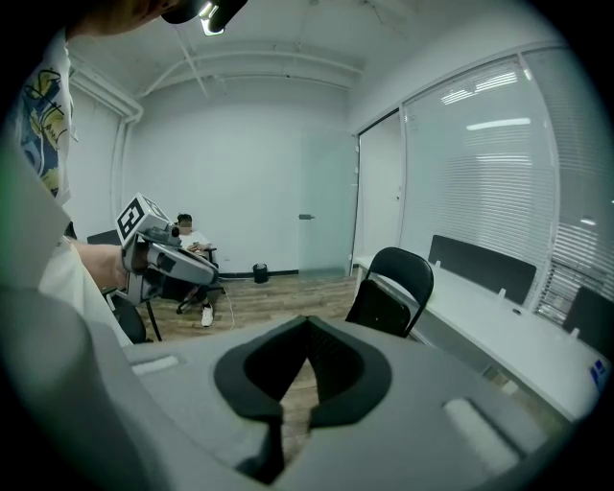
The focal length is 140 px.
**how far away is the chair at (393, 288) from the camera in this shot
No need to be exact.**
0.8 m

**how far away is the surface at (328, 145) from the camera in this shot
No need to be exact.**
1.9 m

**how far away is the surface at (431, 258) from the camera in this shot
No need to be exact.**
1.0 m

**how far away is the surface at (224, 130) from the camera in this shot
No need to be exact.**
1.6 m

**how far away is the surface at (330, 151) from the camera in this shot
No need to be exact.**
1.9 m

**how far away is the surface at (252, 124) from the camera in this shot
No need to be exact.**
1.7 m

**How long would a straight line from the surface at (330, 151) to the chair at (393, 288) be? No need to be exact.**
2.0 m

